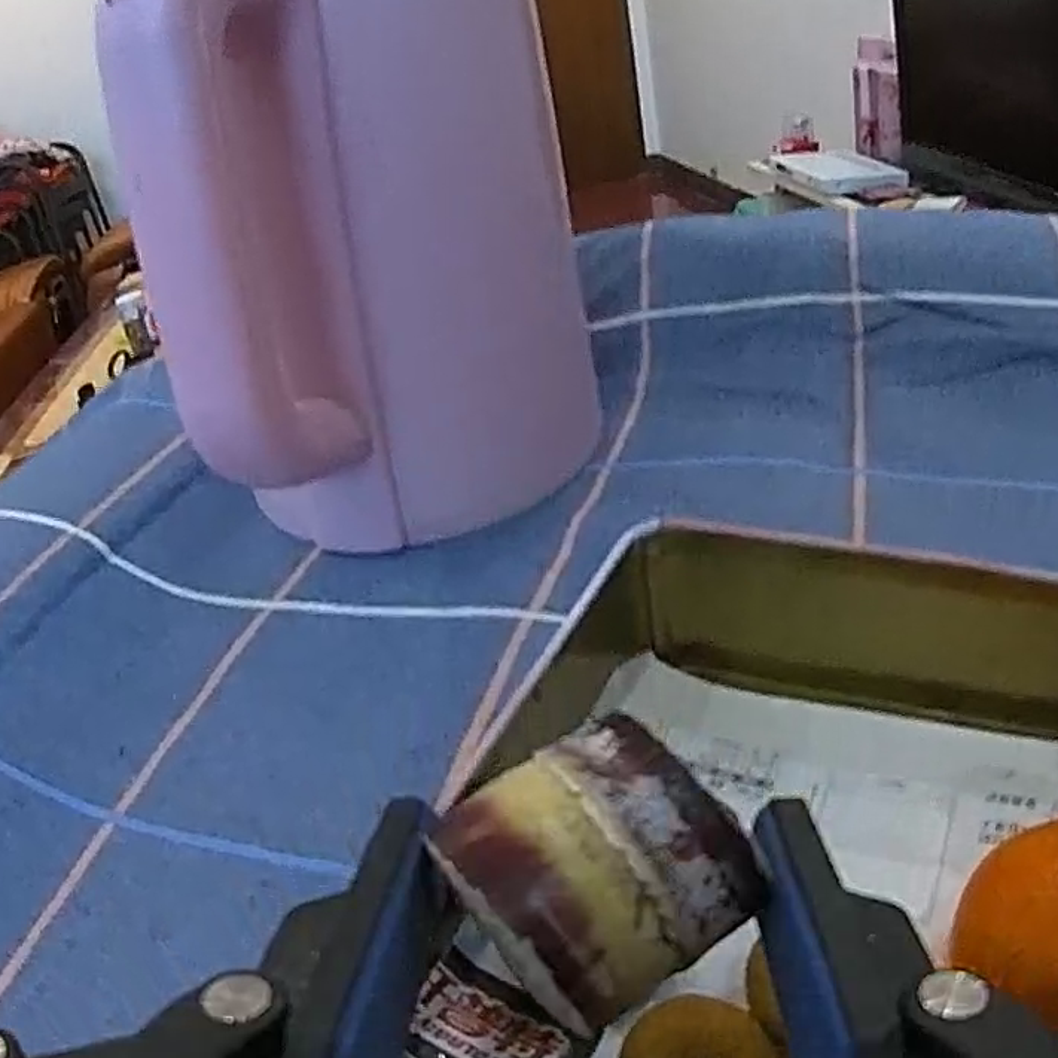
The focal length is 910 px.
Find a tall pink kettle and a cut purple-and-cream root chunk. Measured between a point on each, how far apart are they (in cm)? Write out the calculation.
Tall pink kettle: pixel (353, 217), depth ≈ 23.4 cm
Cut purple-and-cream root chunk: pixel (598, 895), depth ≈ 9.4 cm
Difference across the image ≈ 15.3 cm
Depth difference = 23.4 − 9.4 = 14.0 cm
Distance = √(difference across the image² + depth difference²) = √(15.3² + 14.0²) = 20.7 cm
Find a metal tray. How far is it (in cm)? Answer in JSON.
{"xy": [889, 604], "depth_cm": 19.5}
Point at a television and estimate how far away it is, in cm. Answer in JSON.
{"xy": [1023, 91], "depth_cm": 142.1}
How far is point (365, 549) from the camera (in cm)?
29.6
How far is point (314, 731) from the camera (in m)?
0.23
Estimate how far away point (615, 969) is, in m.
0.09
